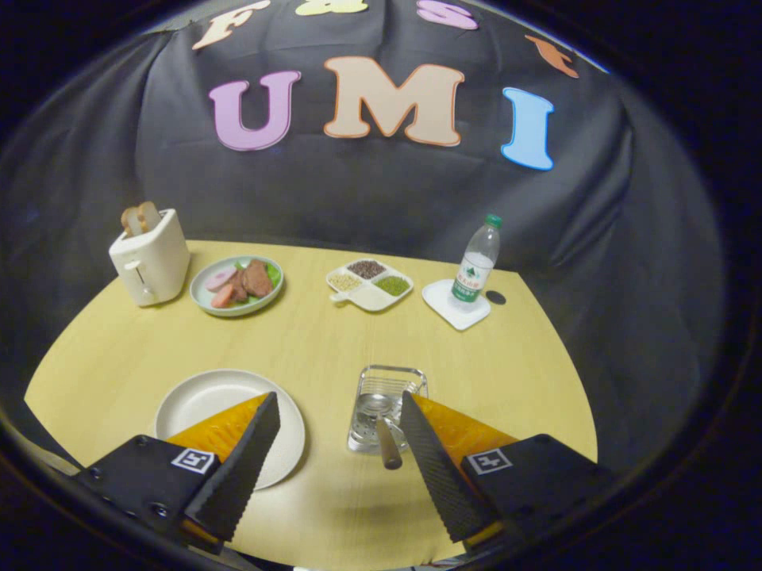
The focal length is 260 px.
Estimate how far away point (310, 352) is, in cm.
41.4
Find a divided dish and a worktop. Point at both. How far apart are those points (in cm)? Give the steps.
Divided dish: at (369, 285), depth ≈ 54.5 cm
Worktop: at (313, 333), depth ≈ 44.9 cm
Gap across the image ≈ 14.5 cm
Depth gap = 54.5 - 44.9 = 9.6 cm
Distance = sqrt(gap across the image^2 + depth gap^2) = sqrt(14.5^2 + 9.6^2) = 17.4 cm
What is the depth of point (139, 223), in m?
0.412
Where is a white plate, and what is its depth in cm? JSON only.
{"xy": [209, 404], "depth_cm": 30.3}
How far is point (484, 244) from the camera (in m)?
0.393
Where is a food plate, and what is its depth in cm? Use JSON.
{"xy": [237, 284], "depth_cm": 50.6}
